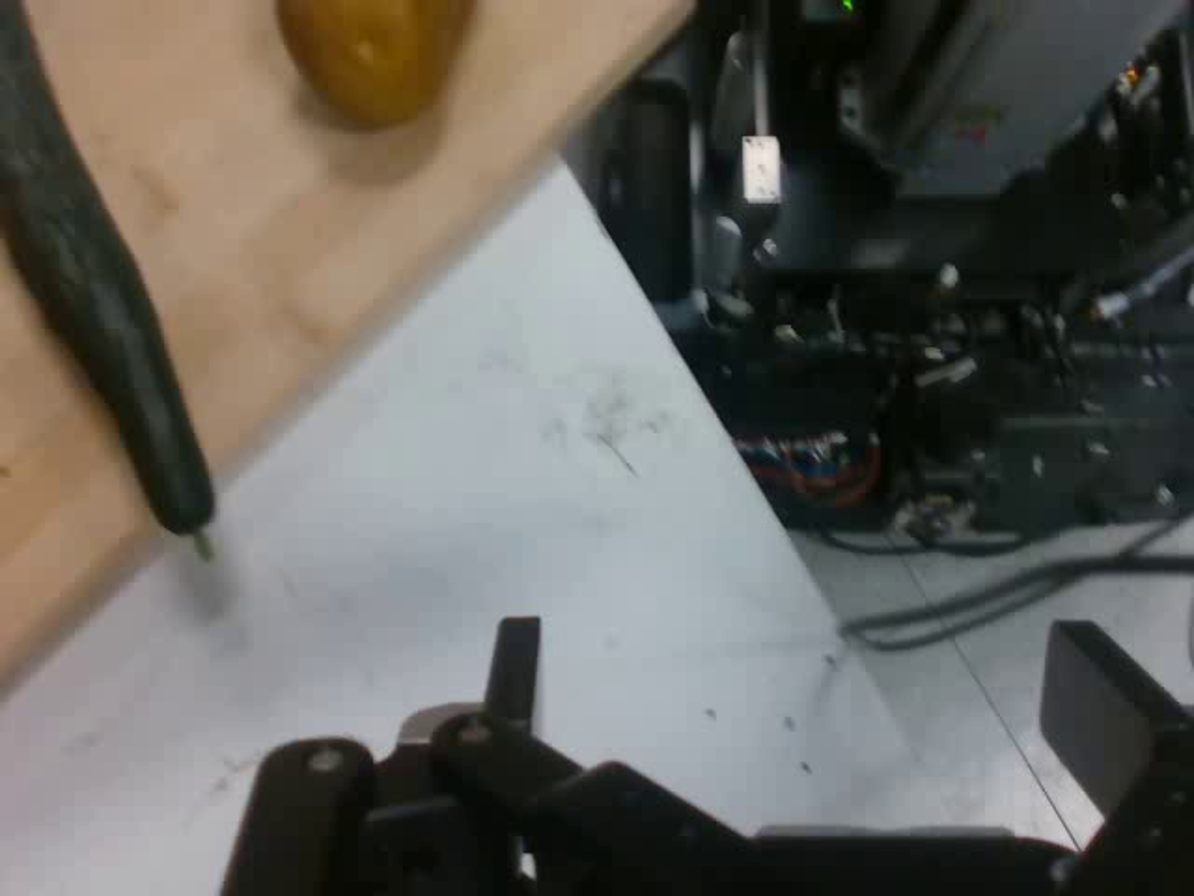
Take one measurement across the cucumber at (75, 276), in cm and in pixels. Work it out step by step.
Real span ≈ 3.5 cm
Opposite edges: (33, 295), (130, 252)
Span in pixels = √((130 - 33)² + (295 - 252)²) = 106 px
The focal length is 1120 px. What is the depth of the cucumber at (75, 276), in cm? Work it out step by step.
Depth = focal length × real span / span in pixels = 1120 × 3.5 / 106 = 37.0 cm
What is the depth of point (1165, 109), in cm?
73.5
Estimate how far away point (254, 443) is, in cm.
38.5
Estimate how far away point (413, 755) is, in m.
0.13
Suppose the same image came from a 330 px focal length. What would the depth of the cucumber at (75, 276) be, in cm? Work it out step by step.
Depth = focal length × real span / span in pixels = 330 × 3.5 / 106 = 10.9 cm
